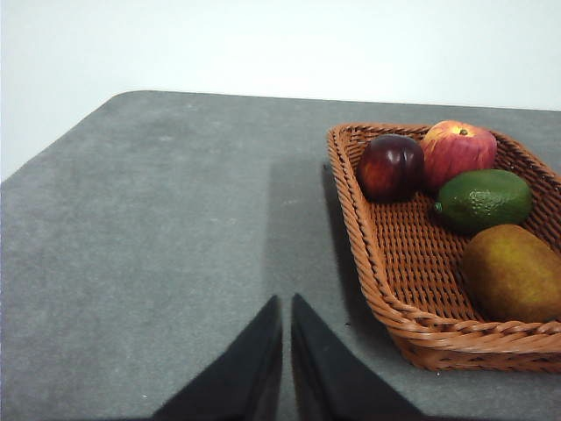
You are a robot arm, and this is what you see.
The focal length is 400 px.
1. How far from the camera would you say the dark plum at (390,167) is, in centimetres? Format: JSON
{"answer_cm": 36.5}
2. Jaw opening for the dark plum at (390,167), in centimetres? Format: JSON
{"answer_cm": 6.3}
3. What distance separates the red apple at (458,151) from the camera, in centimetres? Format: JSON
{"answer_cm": 36.6}
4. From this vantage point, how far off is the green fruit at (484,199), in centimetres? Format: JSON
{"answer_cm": 32.6}
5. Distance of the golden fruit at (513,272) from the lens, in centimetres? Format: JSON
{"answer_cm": 24.9}
